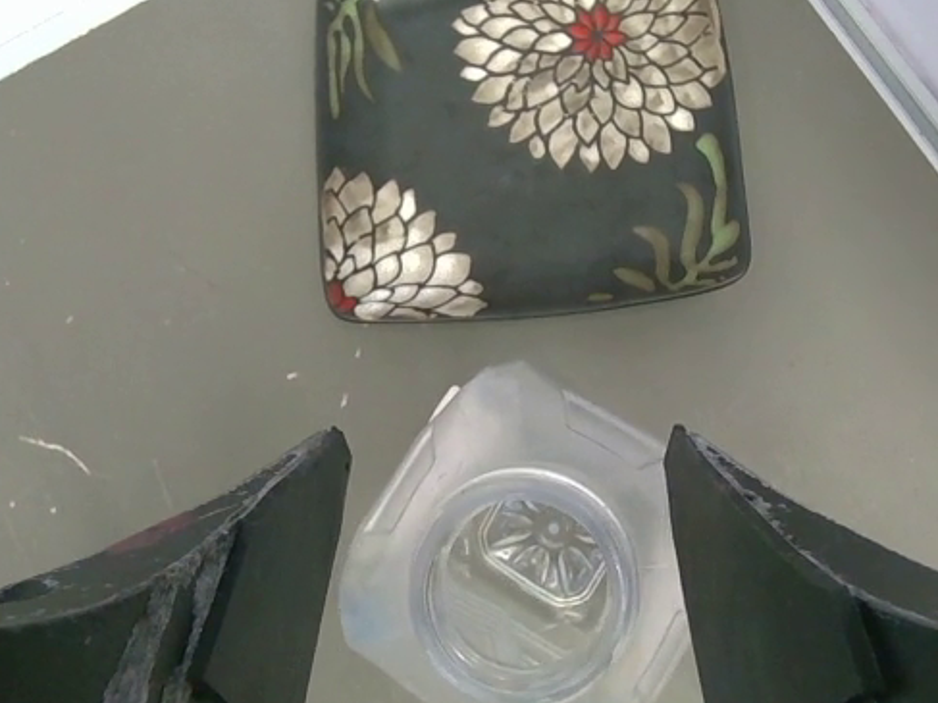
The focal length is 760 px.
> The dark flowered dish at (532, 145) within 0.5 metres of the fingers' ends?
1) No 2) Yes
2
